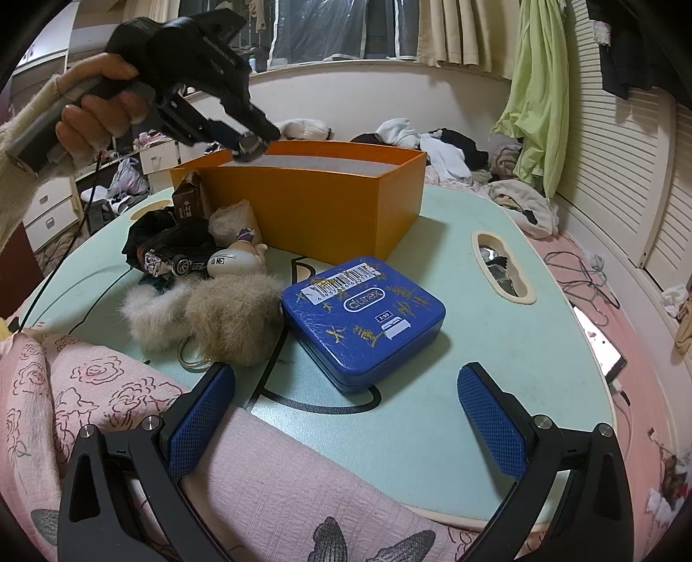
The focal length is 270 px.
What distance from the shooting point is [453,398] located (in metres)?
0.106

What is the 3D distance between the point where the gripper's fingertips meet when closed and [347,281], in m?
0.042

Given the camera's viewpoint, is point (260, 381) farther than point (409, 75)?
No

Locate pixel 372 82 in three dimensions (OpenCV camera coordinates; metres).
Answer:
(0.141, -1.091, 1.081)

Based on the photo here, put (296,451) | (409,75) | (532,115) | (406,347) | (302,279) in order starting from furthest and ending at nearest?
1. (409,75)
2. (532,115)
3. (302,279)
4. (406,347)
5. (296,451)

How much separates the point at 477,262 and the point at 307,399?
16.5cm

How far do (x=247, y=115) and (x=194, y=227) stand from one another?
0.321 ft

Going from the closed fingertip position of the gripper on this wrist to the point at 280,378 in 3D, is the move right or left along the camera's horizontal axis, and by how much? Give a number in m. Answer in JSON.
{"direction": "left", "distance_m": 0.031}

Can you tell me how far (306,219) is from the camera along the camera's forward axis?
0.586 feet

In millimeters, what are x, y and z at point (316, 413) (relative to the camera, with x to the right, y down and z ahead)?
(-12, 52, 103)

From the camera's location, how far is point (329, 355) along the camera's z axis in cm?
10.4

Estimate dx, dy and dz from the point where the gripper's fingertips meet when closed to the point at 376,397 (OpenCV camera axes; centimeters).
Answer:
(1.3, 1.0, -2.1)

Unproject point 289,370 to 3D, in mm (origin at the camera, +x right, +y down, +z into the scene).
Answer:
(-27, 38, 120)

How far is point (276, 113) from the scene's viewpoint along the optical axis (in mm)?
1275

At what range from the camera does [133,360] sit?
0.101m

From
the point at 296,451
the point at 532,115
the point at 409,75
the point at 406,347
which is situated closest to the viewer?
the point at 296,451

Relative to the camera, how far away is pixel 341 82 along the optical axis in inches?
43.75

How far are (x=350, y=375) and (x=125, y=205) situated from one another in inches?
70.78

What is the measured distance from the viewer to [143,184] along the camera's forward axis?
1272 millimetres

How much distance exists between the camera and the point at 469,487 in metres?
0.072

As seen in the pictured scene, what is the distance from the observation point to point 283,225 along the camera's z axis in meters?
0.191

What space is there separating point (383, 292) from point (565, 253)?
0.792m

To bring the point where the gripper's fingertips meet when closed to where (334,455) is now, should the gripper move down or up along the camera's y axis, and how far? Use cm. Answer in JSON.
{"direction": "down", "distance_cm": 2.7}

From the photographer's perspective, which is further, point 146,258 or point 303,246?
point 303,246

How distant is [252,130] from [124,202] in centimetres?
164.7

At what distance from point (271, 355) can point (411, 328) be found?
0.227 ft

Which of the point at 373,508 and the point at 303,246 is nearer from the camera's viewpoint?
the point at 373,508
